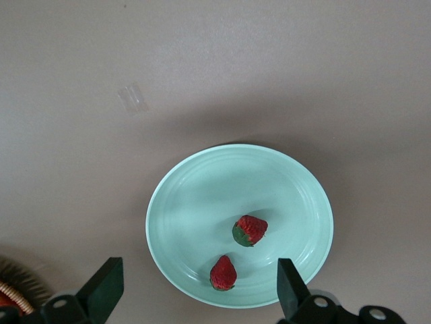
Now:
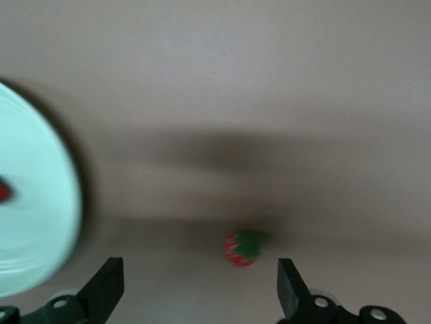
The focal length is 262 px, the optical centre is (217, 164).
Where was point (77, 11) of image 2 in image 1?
[280, 66]
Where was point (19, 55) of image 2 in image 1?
[243, 118]
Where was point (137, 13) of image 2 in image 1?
[326, 47]
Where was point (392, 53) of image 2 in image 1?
out of view
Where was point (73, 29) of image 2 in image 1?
[280, 81]
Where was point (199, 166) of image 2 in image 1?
[405, 143]
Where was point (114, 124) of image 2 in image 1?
[328, 139]
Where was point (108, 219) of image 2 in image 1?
[339, 213]
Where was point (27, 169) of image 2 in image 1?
[270, 199]
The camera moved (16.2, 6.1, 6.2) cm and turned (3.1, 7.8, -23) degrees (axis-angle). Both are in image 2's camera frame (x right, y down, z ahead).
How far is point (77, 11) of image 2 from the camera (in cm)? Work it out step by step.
In image 1: (280, 66)
Lens distortion: small
Without the rotation = (280, 66) rotated by (-3.1, -7.8, 23) degrees = (272, 108)
Parallax in x = 272 − 77 = 195 px
Pixels from centre = 272 − 217 = 55 px
Depth = (focal length × move right − pixels from centre × move ahead) / parallax = (262 × 16.2 − 55 × 6.2) / 195 = (4244.4 − 341) / 195 = 3903.4 / 195 = 20.0 cm
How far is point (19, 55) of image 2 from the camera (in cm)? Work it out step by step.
In image 1: (243, 118)
Lens distortion: small
Without the rotation = (243, 118) rotated by (-3.1, -7.8, 23) degrees = (221, 139)
Parallax in x = 221 − 19 = 202 px
Pixels from centre = 221 − 217 = 4 px
Depth = (focal length × move right − pixels from centre × move ahead) / parallax = (262 × 16.2 − 4 × 6.2) / 202 = (4244.4 − 24.8) / 202 = 4219.6 / 202 = 20.9 cm
